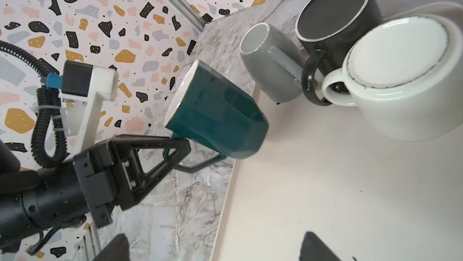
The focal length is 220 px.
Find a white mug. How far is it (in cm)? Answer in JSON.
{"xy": [403, 73], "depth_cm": 17.6}
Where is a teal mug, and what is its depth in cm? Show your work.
Location: (214, 115)
Opposite edges: (203, 145), (236, 86)
Span in the image = sqrt((236 - 203)**2 + (145 - 86)**2) = 68 px
True span ~ 7.4 cm
Depth = focal length * true span / span in the image = 220 * 7.4 / 68 = 23.9 cm
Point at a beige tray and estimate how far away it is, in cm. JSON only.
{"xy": [403, 205], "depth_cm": 20.3}
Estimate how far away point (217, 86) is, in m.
0.24
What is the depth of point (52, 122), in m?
0.22
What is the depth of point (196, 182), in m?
0.43
